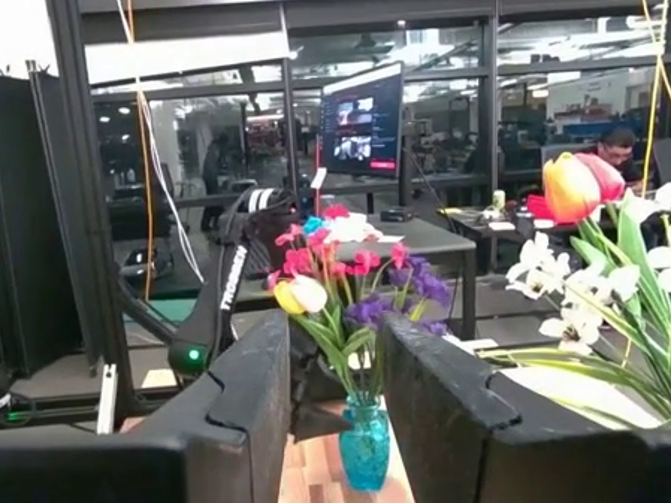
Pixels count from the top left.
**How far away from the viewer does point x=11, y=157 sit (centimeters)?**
Its depth is about 235.6 cm.

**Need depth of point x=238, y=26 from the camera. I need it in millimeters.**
Estimated at 3262 mm.

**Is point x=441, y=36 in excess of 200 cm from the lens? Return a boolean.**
true

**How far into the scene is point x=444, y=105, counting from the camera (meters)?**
3.627 m or so.

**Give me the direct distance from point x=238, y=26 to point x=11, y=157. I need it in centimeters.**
Estimated: 172.9 cm.

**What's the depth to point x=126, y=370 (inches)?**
I'd say 32.9 in.

